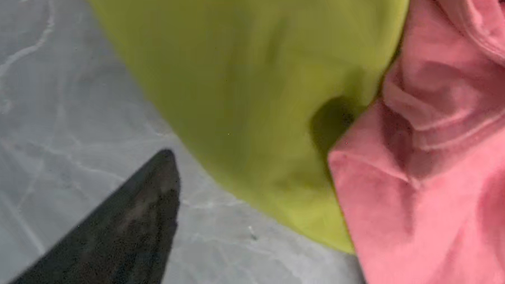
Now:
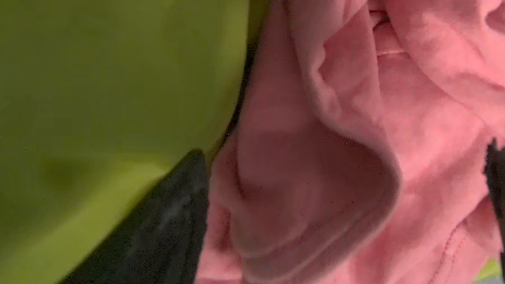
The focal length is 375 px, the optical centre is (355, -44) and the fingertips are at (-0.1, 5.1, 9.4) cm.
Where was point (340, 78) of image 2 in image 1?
[480, 20]
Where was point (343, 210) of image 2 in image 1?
[492, 108]
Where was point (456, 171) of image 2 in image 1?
out of view
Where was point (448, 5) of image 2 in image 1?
out of view
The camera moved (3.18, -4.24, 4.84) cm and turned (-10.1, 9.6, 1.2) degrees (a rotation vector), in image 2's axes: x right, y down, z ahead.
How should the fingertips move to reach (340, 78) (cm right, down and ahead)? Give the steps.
Same point in image 1: (480, 20)
Lens distortion: small
Corrected for the turn = (480, 20) rotated by (10.1, -9.6, -1.2) degrees = (413, -50)
Parallax in y = -50 - 78 = -128 px
Pixels from centre = -50 - (-44) = -6 px
Depth = (focal length * move down - pixels from centre * move ahead) / parallax = (375 * (-4.24) - (-6) * 4.84) / (-128) = (-1590 - (-29.04)) / (-128) = -1560.96 / (-128) = 12.2 cm
Right of the camera ~ -0.5 cm
Down from the camera ~ 3.7 cm
Offset = (right, down, depth) - fingertips = (-0.5, 3.7, 12.2) - (-0.1, 5.1, 9.4) = (-0.4, -1.4, 2.8) cm
Between the fingers? no
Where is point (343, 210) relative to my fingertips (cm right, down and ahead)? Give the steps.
Same point in image 1: (492, 108)
Lens distortion: small
Corrected for the turn = (492, 108) rotated by (10.1, -9.6, -1.2) degrees = (421, 29)
Parallax in y = 29 - 210 = -181 px
Pixels from centre = 29 - (-44) = 73 px
Depth = (focal length * move down - pixels from centre * move ahead) / parallax = (375 * (-4.24) - 73 * 4.84) / (-181) = (-1590 - 353.32) / (-181) = -1943.32 / (-181) = 10.7 cm
Right of the camera ~ -0.3 cm
Down from the camera ~ 6.8 cm
Offset = (right, down, depth) - fingertips = (-0.3, 6.8, 10.7) - (-0.1, 5.1, 9.4) = (-0.2, 1.7, 1.3) cm
Between the fingers? no
